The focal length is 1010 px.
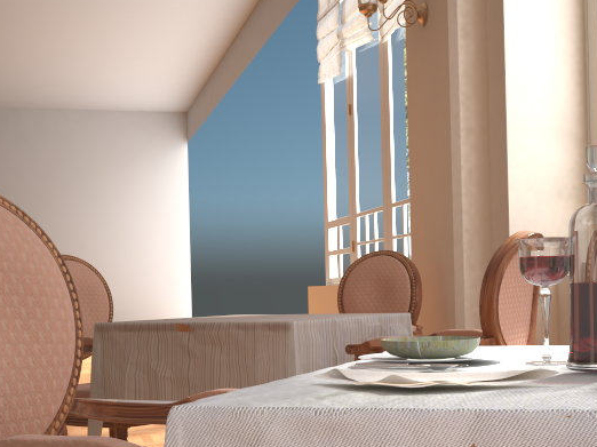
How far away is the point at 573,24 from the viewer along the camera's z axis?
13.3 feet

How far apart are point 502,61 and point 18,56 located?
36.6ft

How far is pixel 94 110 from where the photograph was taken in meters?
18.1

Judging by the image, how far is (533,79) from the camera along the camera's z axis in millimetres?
3991

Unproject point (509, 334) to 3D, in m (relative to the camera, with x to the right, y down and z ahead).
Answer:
(0.63, 0.33, 2.96)

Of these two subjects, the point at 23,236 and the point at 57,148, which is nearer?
the point at 23,236

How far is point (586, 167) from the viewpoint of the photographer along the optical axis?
4.02 metres

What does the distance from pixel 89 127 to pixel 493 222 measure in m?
14.7

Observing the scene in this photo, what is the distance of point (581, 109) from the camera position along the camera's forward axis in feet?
13.2

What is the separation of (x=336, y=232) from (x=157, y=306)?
34.9ft

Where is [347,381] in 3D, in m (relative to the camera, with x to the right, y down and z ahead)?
(0.04, 0.14, 0.91)

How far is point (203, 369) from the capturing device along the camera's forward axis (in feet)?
10.2

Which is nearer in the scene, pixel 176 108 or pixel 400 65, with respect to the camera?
pixel 400 65

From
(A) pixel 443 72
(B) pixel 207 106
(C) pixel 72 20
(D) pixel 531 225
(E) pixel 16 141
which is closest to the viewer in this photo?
(D) pixel 531 225

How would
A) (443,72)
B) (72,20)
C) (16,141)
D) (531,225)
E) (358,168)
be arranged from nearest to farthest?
(531,225), (443,72), (358,168), (72,20), (16,141)

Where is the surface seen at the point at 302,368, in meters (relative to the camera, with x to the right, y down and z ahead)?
(0.01, 0.43, 2.98)

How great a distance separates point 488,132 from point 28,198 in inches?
576

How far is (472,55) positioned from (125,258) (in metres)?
14.4

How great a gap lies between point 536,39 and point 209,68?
11191 mm

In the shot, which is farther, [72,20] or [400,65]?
[72,20]

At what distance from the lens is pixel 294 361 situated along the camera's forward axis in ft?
9.64

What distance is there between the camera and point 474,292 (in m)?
4.07

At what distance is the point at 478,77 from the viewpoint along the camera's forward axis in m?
4.14
